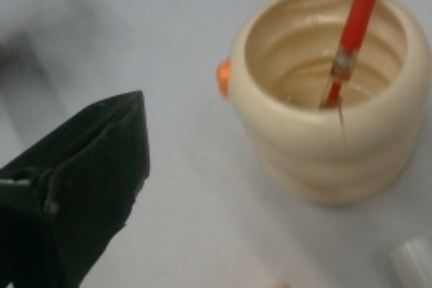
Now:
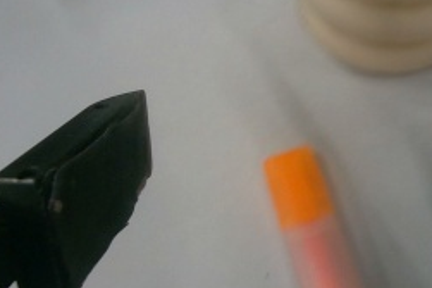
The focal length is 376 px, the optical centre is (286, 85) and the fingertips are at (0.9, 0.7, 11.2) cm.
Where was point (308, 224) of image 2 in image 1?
out of view
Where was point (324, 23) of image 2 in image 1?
[281, 172]
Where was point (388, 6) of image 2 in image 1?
[331, 162]
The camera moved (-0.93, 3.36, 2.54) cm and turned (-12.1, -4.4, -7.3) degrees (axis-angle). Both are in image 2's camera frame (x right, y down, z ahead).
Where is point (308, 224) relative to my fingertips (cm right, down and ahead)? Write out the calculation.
Match in image 1: out of view, so can't triangulate
Depth by eye ≈ 17.1 cm
Right of the camera = (x - centre x) · depth / focal length = (308 - 286) · 17.1 / 376 = 1.0 cm
Down from the camera = (y - centre y) · depth / focal length = (224 - 85) · 17.1 / 376 = 6.3 cm
Offset = (right, down, depth) - fingertips = (1.0, 6.3, 17.1) - (0.9, 0.7, 11.2) = (0.1, 5.6, 5.9) cm
Between the fingers? no
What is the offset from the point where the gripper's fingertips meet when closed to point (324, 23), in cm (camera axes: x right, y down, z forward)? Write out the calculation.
Match in image 1: (281, 172)
Lens distortion: small
Corrected for the turn = (281, 172) rotated by (12.1, 4.4, 7.3) degrees = (304, 92)
Parallax in y = 92 - 23 = 69 px
Pixels from centre = 92 - 85 = 7 px
Depth = (focal length · move down - pixels from centre · move ahead) / parallax = (376 · 3.36 - 7 · 2.54) / 69 = (1263.36 - 17.78) / 69 = 1245.58 / 69 = 18.1 cm
Right of the camera = (x - centre x) · depth / focal length = (324 - 286) · 18.1 / 376 = 1.8 cm
Down from the camera = (y - centre y) · depth / focal length = (23 - 85) · 18.1 / 376 = -3.0 cm
Offset = (right, down, depth) - fingertips = (1.8, -3.0, 18.1) - (0.9, 0.7, 11.2) = (0.9, -3.7, 6.9) cm
Between the fingers? no
